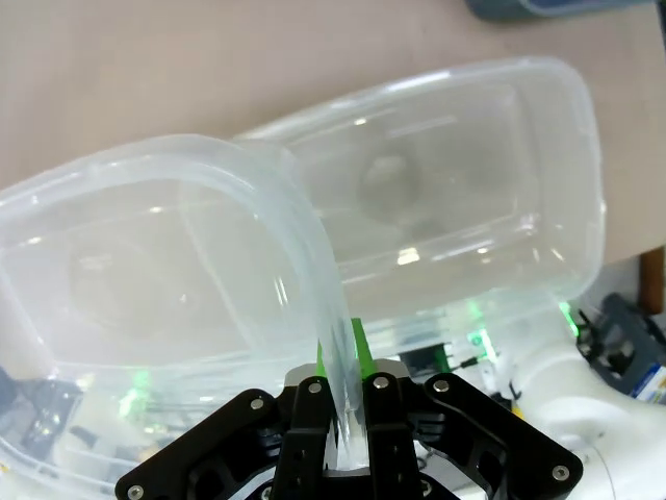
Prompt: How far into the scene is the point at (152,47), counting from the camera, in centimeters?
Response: 30.3 cm.

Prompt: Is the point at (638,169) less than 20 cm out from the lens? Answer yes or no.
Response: No.

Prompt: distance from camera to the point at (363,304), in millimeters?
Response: 418 mm.

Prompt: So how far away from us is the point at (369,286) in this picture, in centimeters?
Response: 40.8 cm.

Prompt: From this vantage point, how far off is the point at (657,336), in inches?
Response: 46.9 in.

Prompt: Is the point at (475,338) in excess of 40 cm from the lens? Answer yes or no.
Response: Yes.

